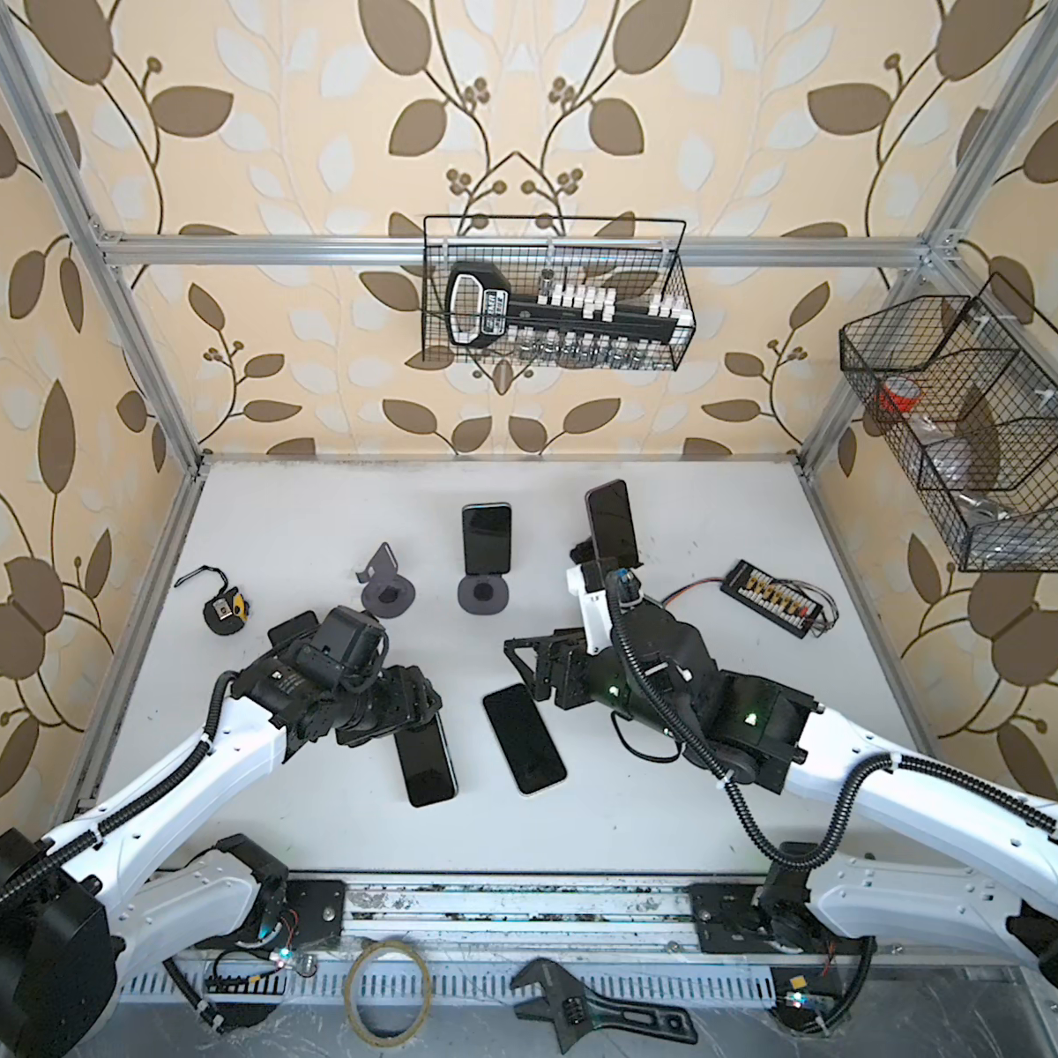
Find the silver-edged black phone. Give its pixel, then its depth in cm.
(535, 763), 85.6 cm
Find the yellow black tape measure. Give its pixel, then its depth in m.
(232, 609), 0.989 m
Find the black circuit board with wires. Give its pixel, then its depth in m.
(769, 595), 1.017 m
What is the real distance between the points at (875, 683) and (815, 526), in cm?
29.3
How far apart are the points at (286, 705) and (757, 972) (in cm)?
60.8
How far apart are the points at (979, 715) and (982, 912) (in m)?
0.474
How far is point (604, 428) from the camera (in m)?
1.215
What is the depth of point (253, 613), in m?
1.027
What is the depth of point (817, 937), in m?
0.651
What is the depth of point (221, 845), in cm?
66.4
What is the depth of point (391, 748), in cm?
81.7
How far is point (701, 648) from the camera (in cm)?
53.6
